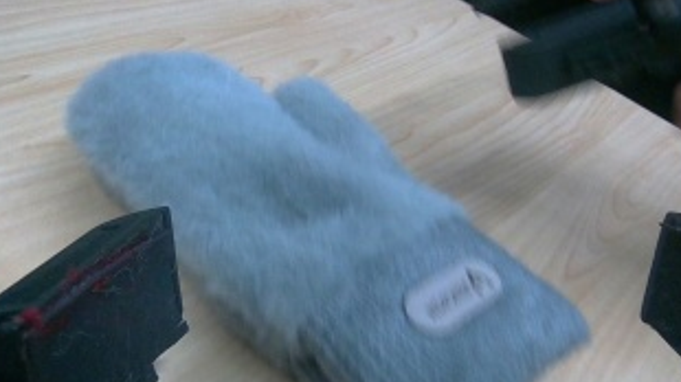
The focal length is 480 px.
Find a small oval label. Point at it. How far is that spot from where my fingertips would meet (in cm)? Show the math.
Where the fingertips would meet: at (407, 242), depth ≈ 11.4 cm
Small oval label: at (453, 297), depth ≈ 14.7 cm
Forward = object depth − fingertip depth = 14.7 − 11.4 = 3.3 cm
Right of the fingertips ≈ 1.7 cm
Down from the fingertips ≈ 1.9 cm
Distance = √(forward² + right² + down²) = √(3.3² + 1.7² + 1.9²) = 4.2 cm
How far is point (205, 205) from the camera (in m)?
0.166
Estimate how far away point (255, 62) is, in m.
0.330
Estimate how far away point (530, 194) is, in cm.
29.8
